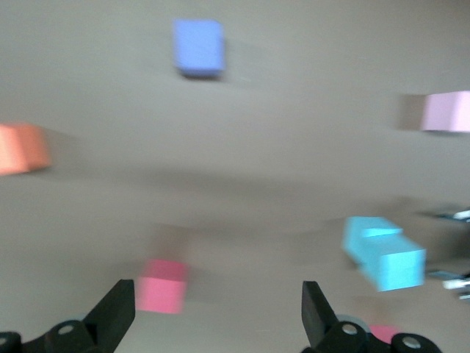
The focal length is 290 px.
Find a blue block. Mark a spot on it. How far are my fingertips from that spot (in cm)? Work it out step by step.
Where the fingertips would meet: at (219, 287), depth ≈ 16.4 cm
Blue block: at (391, 260), depth ≈ 41.0 cm
Ahead = object depth − fingertip depth = 41.0 − 16.4 = 24.6 cm
Right of the fingertips ≈ 23.4 cm
Down from the fingertips ≈ 5.5 cm
Straight-line distance = √(ahead² + right² + down²) = √(24.6² + 23.4² + 5.5²) = 34.4 cm
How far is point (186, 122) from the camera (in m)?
0.451
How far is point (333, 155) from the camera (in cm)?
48.9
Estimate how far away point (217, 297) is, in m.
0.528
